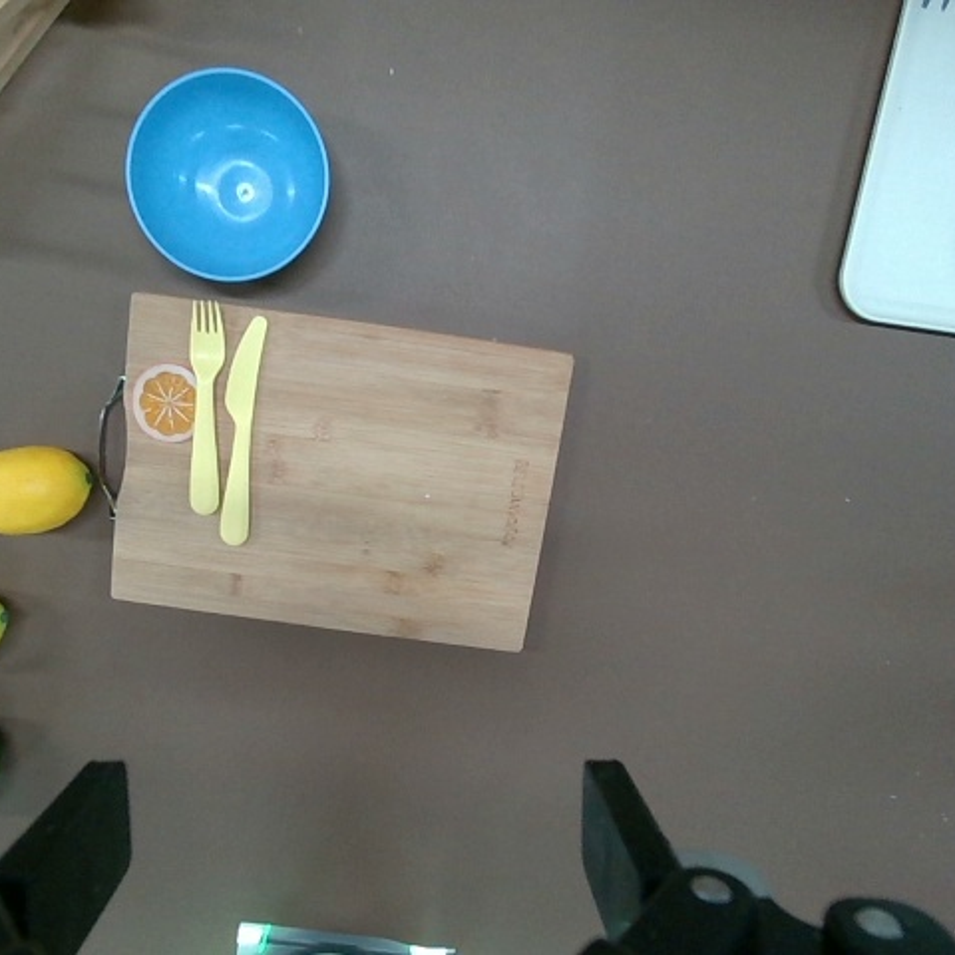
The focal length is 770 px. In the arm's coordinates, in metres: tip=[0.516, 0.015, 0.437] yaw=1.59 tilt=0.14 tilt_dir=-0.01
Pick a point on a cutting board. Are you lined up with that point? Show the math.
Cutting board: at (406, 446)
Going straight down, the gripper lands at: (394, 441)
Offset right in the picture ≈ 0.009 m
Offset up in the picture ≈ -0.004 m
Picture right, in the arm's axes = (cos(yaw), sin(yaw)) = (cos(1.59), sin(1.59)) = (-0.019, 1.000)
Picture up, in the arm's axes = (-sin(yaw), cos(yaw)) = (-1.000, -0.019)
Move = offset right × picture right + offset up × picture up = 0.009 × (-0.019, 1.000) + (-0.004) × (-1.000, -0.019) = (0.004, 0.009) m
Target = tip + move = (0.516, 0.015) + (0.004, 0.009) = (0.520, 0.024) m
Length of the move = √(0.004² + 0.009²) = 0.010 m
Lined up (within 0.02 m)? 0.010 < 0.02, so yes
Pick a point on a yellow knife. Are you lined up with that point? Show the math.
Yellow knife: at (243, 379)
Going straight down, the gripper lands at: (394, 441)
Offset right in the picture ≈ -0.110 m
Offset up in the picture ≈ 0.050 m
Picture right, in the arm's axes = (cos(yaw), sin(yaw)) = (cos(1.59), sin(1.59)) = (-0.019, 1.000)
Picture up, in the arm's axes = (-sin(yaw), cos(yaw)) = (-1.000, -0.019)
Move = offset right × picture right + offset up × picture up = -0.110 × (-0.019, 1.000) + 0.050 × (-1.000, -0.019) = (-0.048, -0.111) m
Target = tip + move = (0.516, 0.015) + (-0.048, -0.111) = (0.468, -0.096) m
Length of the move = √((-0.048)² + (-0.111)²) = 0.121 m
Lined up (within 0.02 m)? 0.121 ≥ 0.02, so no
